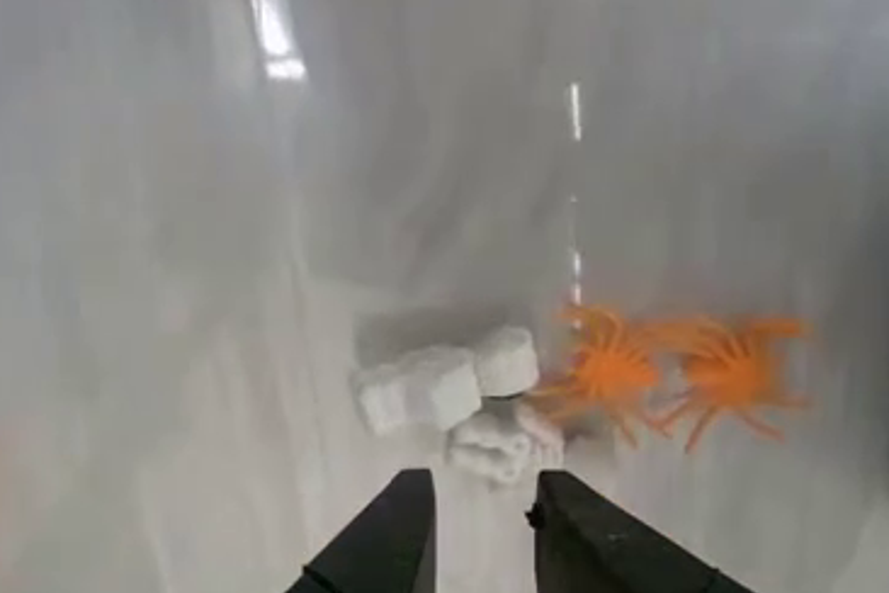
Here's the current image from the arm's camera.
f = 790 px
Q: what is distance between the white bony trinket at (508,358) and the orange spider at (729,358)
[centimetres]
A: 4.8 cm
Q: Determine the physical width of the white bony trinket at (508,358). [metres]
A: 0.012 m
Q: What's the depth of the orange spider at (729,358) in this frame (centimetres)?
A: 15.9 cm
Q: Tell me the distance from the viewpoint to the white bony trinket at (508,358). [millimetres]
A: 146 mm
